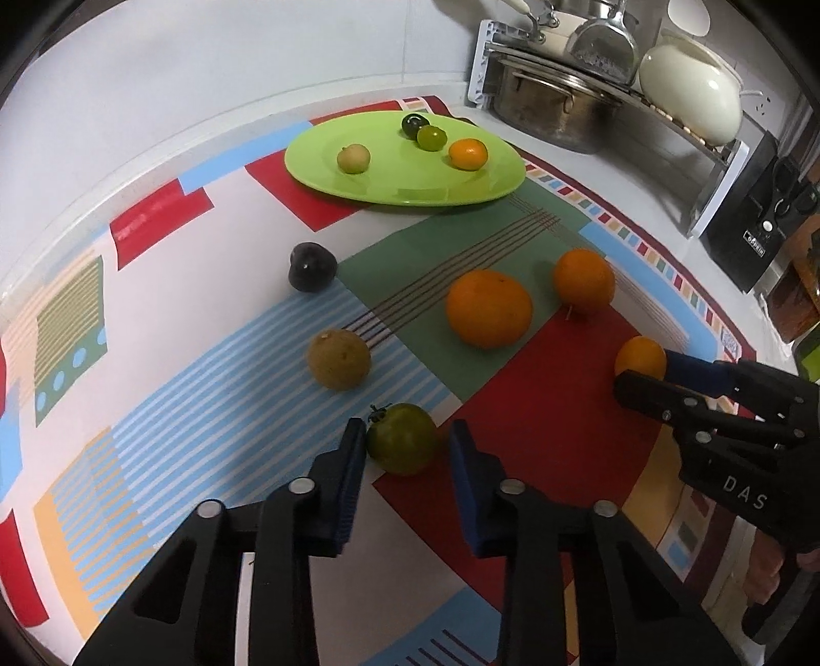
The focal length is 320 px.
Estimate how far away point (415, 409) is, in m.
0.118
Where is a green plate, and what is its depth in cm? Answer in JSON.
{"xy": [460, 192], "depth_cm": 21.8}
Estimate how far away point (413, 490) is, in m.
0.123
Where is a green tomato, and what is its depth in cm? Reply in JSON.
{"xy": [401, 436], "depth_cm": 11.0}
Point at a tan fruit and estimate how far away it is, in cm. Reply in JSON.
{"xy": [340, 358], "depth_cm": 12.9}
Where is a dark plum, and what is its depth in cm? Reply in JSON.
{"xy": [311, 266], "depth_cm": 15.8}
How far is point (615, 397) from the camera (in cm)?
14.1
